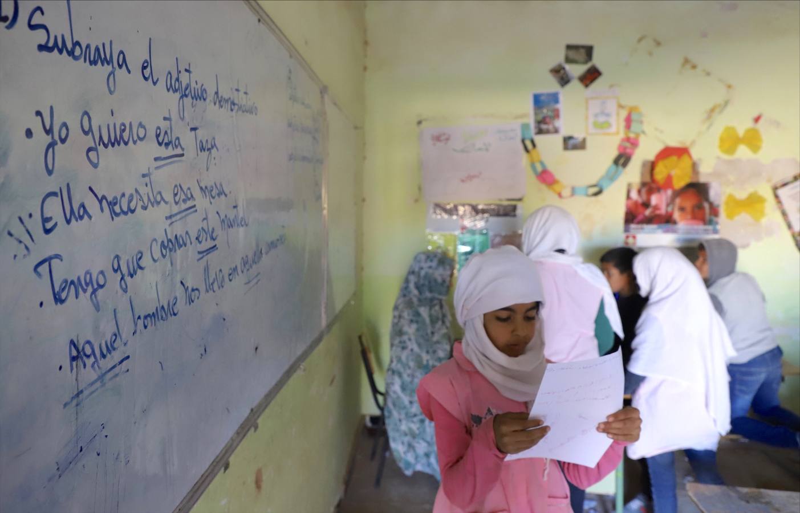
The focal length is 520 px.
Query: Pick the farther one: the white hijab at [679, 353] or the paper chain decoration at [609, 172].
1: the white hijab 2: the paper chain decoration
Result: 2
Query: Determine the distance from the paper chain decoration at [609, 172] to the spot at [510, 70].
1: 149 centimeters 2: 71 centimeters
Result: 2
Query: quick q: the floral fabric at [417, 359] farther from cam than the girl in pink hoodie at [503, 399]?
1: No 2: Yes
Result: 2
